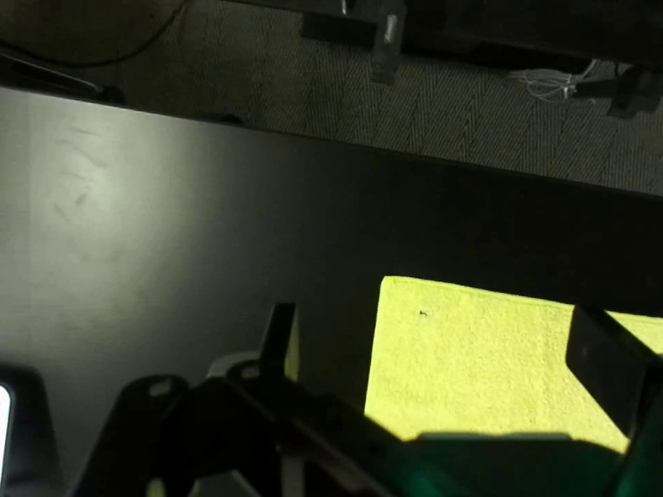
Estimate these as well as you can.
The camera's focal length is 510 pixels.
**Question:** Which is further into the scene, point (316, 464) or point (577, 147)?
**Answer:** point (577, 147)

**Question:** Kindly provide the distance between point (418, 137) and point (262, 306).
**Answer:** 32 inches

**Question:** Camera-to-point (262, 306) range?
**Answer:** 22 inches

**Question:** does point (532, 178) sit closer to the lens than point (2, 401) does
**Answer:** yes

**Question:** What's the distance to point (560, 139) from the camera position?
**Answer:** 47 inches

**Question:** From where this photo was taken, how far away is point (418, 137)?
**Answer:** 48 inches

**Question:** Can you estimate how far point (560, 139) is from point (532, 178)?
**Answer:** 32 inches

